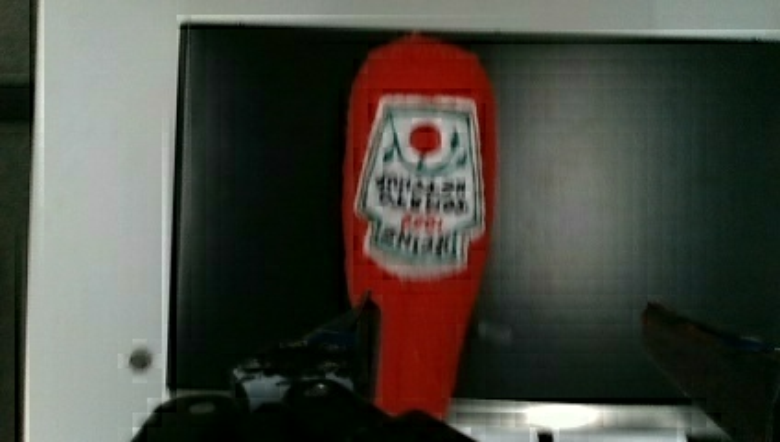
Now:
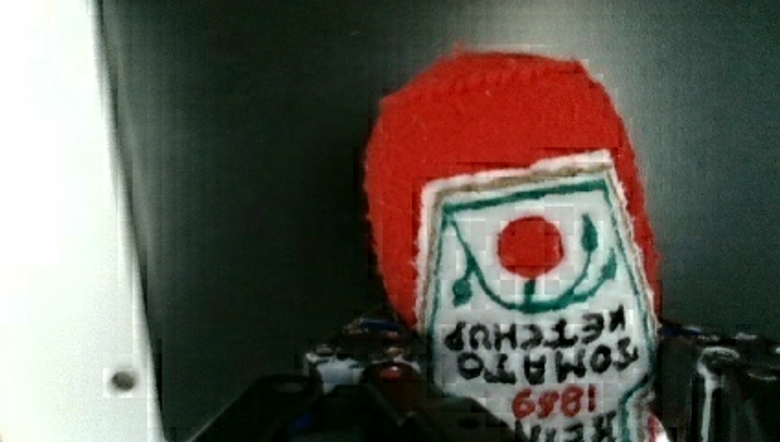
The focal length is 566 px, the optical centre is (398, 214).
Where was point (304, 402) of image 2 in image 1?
on the gripper
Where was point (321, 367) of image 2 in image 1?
on the gripper
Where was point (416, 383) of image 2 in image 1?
on the gripper
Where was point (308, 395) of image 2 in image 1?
on the gripper
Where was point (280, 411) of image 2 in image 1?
on the gripper
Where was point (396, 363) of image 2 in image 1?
on the gripper
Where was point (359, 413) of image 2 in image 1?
on the gripper
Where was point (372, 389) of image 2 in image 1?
on the gripper
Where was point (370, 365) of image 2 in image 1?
on the gripper
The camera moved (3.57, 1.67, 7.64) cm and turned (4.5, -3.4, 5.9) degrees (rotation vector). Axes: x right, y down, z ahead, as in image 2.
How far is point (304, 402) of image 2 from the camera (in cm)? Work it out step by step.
Same point in image 1: it moves with the camera, so can't triangulate
Depth by eye ≈ 9.9 cm
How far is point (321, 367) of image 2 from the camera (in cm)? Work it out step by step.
Same point in image 1: it moves with the camera, so can't triangulate
Depth by eye ≈ 11.2 cm
